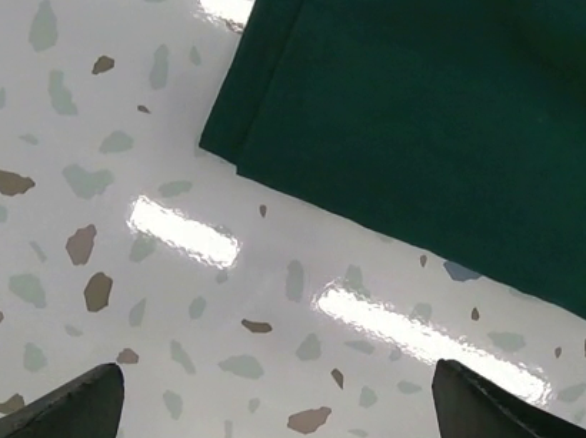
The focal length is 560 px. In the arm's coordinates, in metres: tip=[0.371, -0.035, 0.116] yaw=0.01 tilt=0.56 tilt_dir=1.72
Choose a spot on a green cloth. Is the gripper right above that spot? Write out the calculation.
Green cloth: pixel (523, 103)
Where the gripper would land: (307, 270)
Error right in the image ≈ 0.085 m
Error up in the image ≈ 0.072 m
Image right, in the arm's axes = (cos(yaw), sin(yaw)) = (cos(0.01), sin(0.01)) = (1.000, 0.010)
Image up, in the arm's axes = (-sin(yaw), cos(yaw)) = (-0.010, 1.000)
Move = error right × image right + error up × image up = 0.085 × (1.000, 0.010) + 0.072 × (-0.010, 1.000) = (0.084, 0.073) m
Goal = tip + move = (0.371, -0.035) + (0.084, 0.073) = (0.455, 0.038) m
Distance to move = √(0.084² + 0.073²) = 0.111 m
Lined up (within 0.02 m)? 0.111 ≥ 0.02, so no
